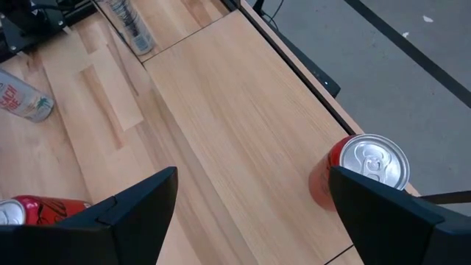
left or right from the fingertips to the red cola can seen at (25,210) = left
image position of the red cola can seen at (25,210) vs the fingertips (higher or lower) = lower
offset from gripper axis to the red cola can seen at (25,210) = left 24.4 centimetres / down 11.8 centimetres
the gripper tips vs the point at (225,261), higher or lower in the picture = higher
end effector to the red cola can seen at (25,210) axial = 12.3 centimetres
